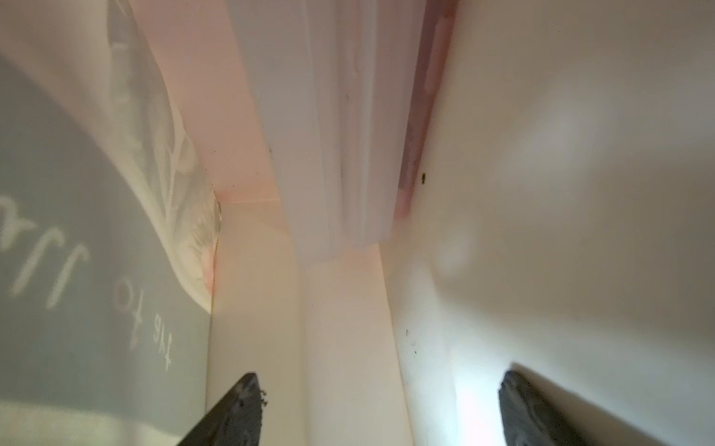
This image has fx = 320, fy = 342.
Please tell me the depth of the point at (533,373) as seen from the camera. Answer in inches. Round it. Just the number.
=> 3
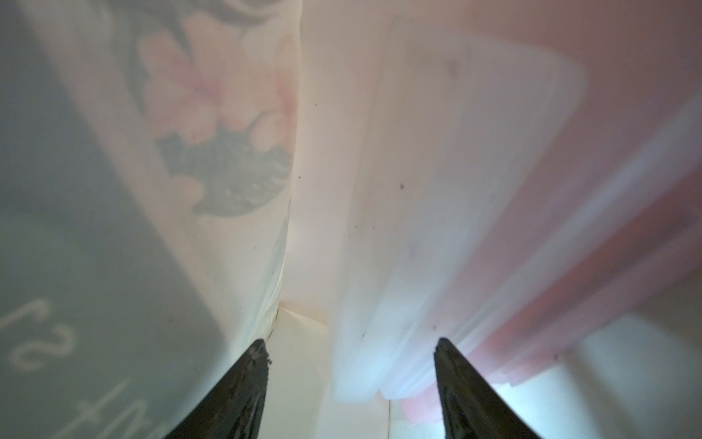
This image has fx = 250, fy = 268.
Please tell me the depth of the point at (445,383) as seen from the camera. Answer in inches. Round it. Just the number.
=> 3
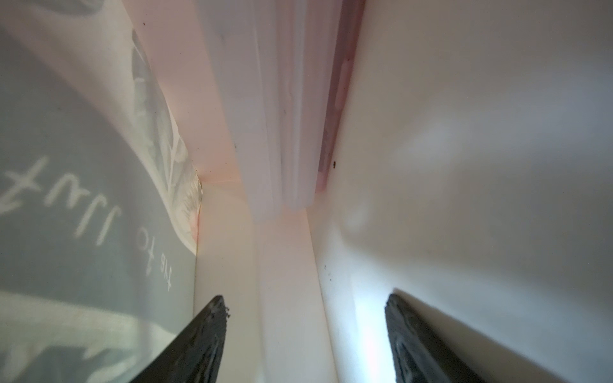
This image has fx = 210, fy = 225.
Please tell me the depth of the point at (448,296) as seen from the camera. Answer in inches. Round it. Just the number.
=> 3
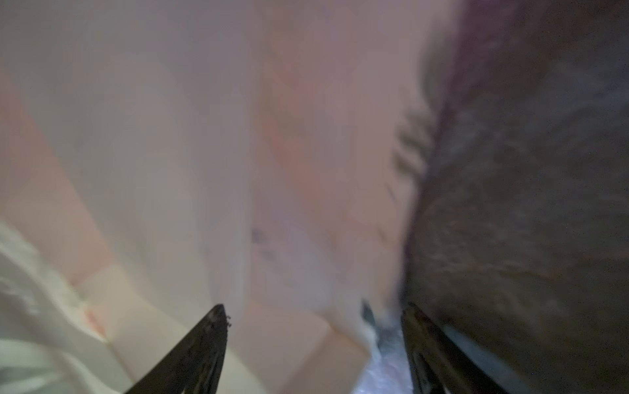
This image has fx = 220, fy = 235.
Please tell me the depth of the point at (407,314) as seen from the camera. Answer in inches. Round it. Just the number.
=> 3
